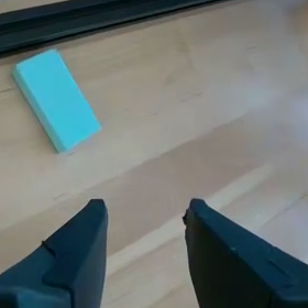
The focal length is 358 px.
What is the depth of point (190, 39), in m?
0.30
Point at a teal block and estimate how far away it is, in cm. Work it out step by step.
Location: (57, 117)
Edges: (31, 57), (80, 141)
Size in pixels = √((80 - 31)² + (141 - 57)²) = 97 px
Real size ≈ 6.1 cm
Depth = focal length × real size / size in pixels = 358 × 6.1 / 97 = 22.5 cm
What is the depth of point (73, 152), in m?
0.24
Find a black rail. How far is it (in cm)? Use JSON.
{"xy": [86, 14], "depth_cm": 24.0}
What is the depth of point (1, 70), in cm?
22.3
